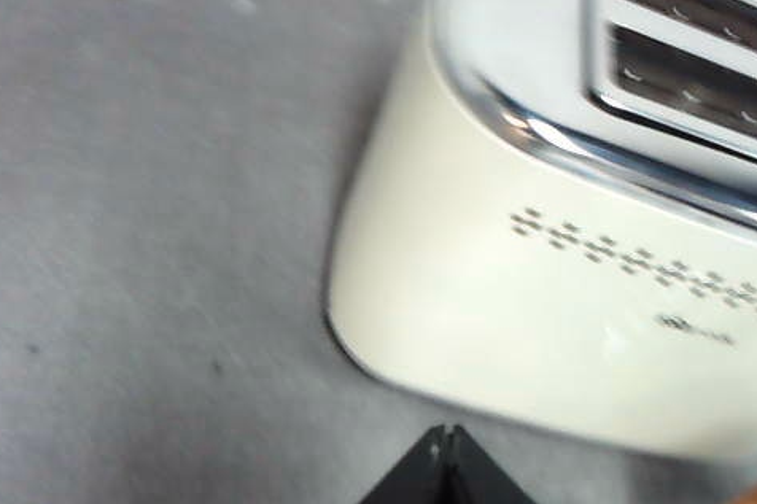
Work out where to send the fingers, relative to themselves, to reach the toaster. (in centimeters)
5.9 centimeters to the right, 1.8 centimeters up, 9.9 centimeters forward
